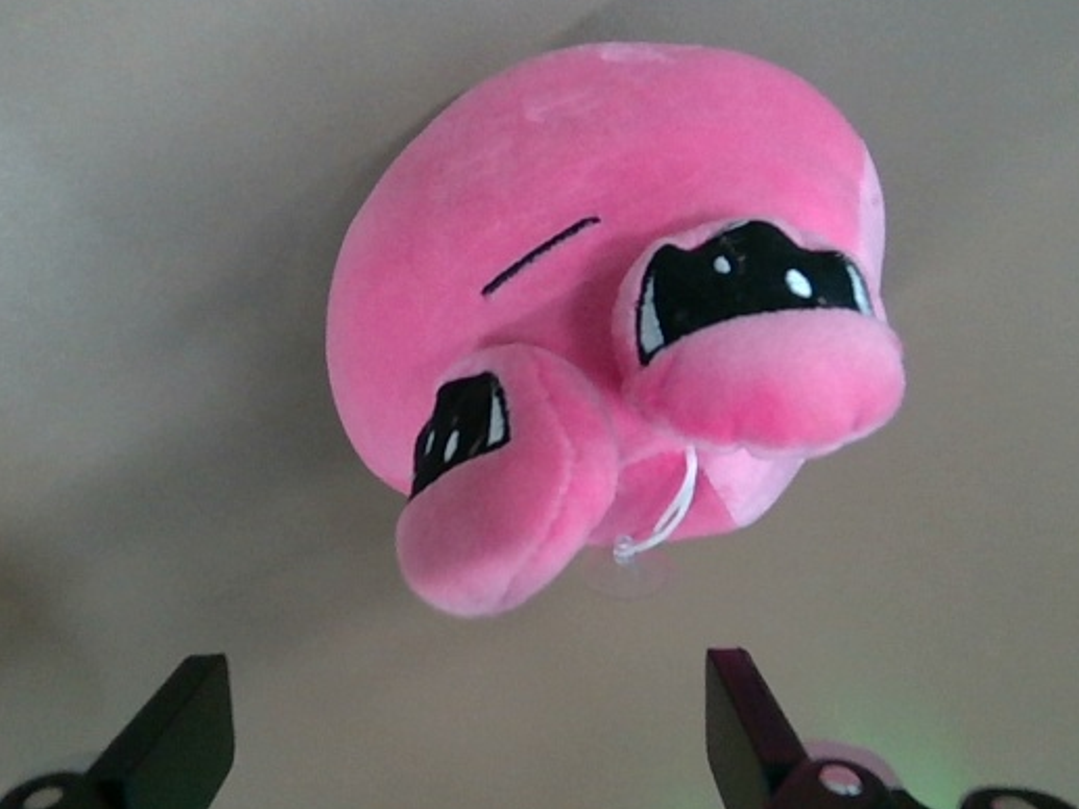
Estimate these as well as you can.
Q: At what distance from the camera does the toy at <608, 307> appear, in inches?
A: Approximately 7.1 in.
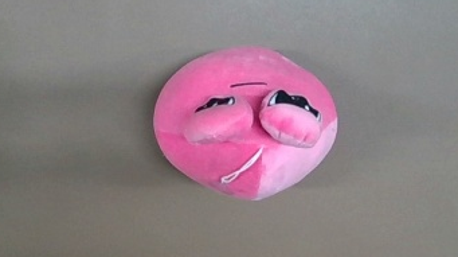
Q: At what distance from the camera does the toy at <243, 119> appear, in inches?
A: Approximately 16.8 in.
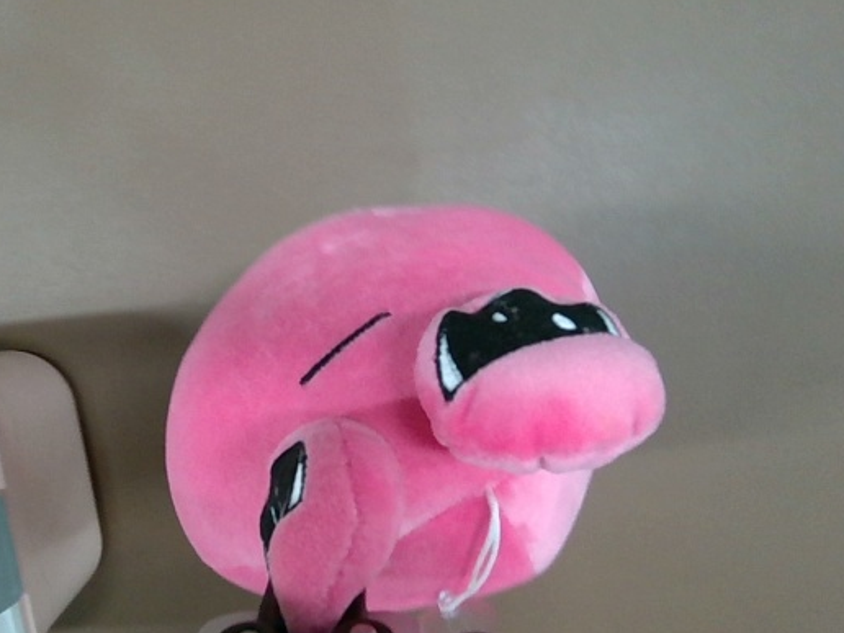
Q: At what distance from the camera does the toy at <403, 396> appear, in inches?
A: Approximately 7.2 in.
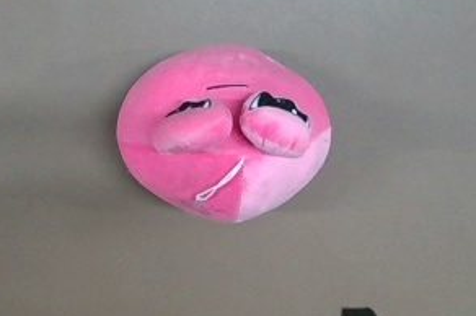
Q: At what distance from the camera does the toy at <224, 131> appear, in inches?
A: Approximately 17.8 in.
